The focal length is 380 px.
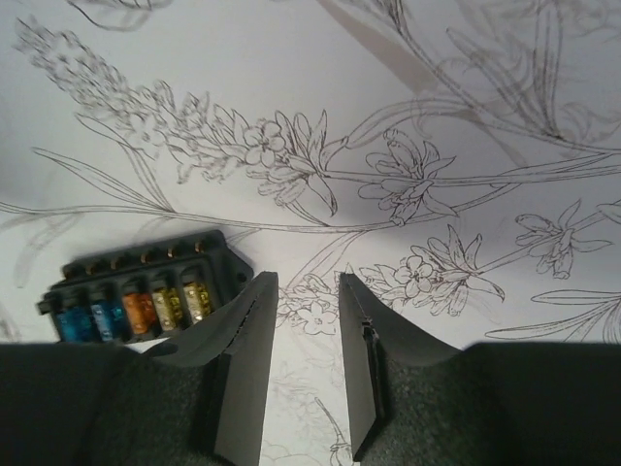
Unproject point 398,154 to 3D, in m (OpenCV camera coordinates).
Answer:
(0.041, -0.038, 0.183)

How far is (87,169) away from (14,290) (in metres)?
0.093

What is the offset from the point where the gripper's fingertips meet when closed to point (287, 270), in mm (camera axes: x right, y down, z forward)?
(-8, 1, 54)

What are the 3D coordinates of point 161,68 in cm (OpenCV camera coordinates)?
(-7.4, -8.1, 18.4)

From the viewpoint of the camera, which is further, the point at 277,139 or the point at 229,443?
the point at 277,139

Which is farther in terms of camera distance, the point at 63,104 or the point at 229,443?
the point at 63,104

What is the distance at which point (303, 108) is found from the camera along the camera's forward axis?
18.2 centimetres

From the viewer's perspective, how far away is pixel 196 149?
0.192m

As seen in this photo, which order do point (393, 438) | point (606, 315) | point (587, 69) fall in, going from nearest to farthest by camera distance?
point (393, 438) < point (587, 69) < point (606, 315)

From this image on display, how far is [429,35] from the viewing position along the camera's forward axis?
0.553 ft

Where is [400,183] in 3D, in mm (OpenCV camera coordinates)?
(42, -25, 186)

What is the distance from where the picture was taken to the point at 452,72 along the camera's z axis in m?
0.171

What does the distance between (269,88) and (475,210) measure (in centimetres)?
11.6

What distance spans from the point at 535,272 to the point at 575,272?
0.76 inches

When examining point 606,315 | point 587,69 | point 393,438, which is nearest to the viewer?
point 393,438

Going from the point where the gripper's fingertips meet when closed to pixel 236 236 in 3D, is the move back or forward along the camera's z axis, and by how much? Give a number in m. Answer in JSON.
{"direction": "forward", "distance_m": 0.052}

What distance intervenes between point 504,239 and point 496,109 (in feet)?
0.204

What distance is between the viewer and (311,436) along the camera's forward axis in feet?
0.747

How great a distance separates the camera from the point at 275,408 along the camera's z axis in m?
0.225

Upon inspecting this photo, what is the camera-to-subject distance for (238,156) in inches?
7.51

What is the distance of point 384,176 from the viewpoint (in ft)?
0.609

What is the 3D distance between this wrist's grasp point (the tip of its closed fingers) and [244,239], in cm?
6.3

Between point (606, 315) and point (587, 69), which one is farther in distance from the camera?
point (606, 315)

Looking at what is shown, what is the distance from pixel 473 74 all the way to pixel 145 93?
15.7 cm

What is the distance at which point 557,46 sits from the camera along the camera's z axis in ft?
0.539

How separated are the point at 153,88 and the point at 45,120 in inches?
2.49

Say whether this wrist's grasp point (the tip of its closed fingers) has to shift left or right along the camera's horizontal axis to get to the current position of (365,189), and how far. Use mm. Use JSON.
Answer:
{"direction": "right", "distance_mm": 31}
